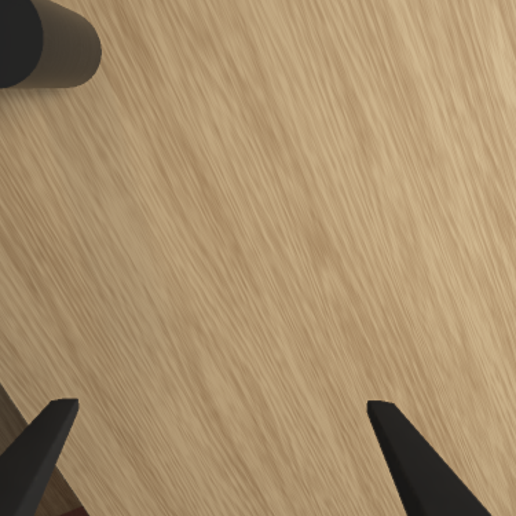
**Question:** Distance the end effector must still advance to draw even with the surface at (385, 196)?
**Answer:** 9.9 cm

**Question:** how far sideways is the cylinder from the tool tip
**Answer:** left by 6.1 cm

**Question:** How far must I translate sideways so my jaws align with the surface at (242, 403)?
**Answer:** right by 0.9 cm

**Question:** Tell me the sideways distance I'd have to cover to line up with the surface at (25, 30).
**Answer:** left by 5.7 cm

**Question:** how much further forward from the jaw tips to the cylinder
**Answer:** 2.9 cm

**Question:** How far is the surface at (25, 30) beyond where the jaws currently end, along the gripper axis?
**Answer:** 2.9 cm

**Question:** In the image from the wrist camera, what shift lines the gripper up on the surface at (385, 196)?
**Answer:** right by 7.5 cm, up by 4.1 cm

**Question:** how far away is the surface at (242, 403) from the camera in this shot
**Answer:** 26.7 cm

